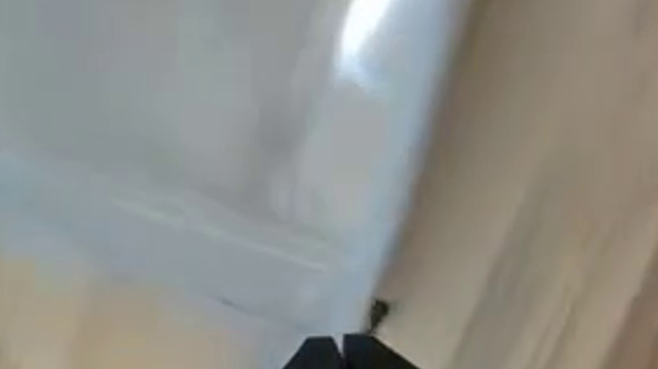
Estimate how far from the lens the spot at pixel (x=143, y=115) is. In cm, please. I'd say 33.8 cm.
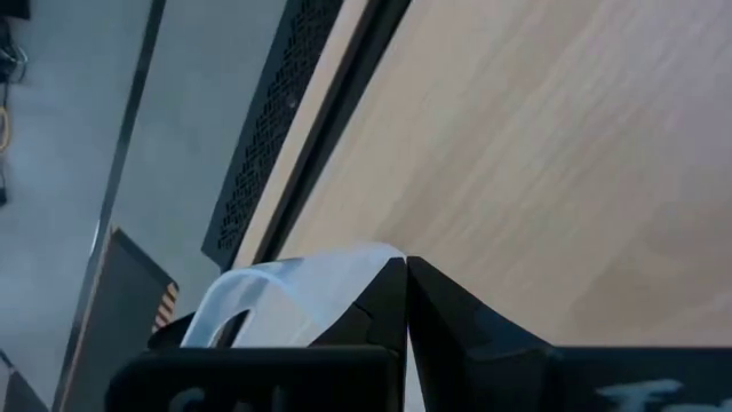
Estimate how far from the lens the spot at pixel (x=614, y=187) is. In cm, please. I'd say 14.1 cm.
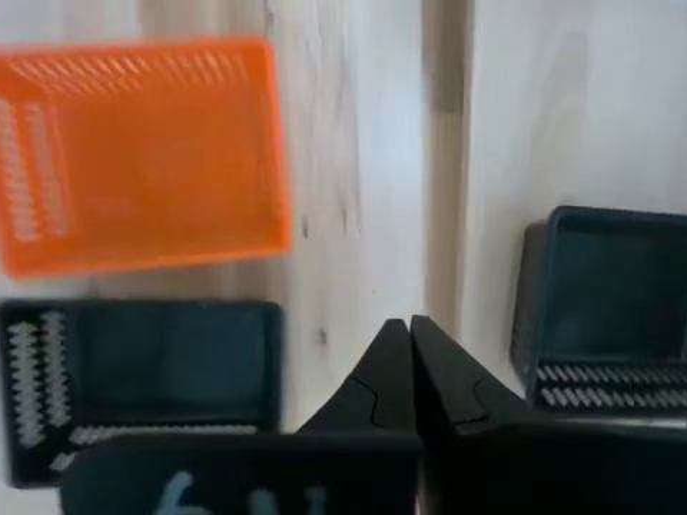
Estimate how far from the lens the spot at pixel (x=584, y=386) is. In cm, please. I'd say 29.7 cm.
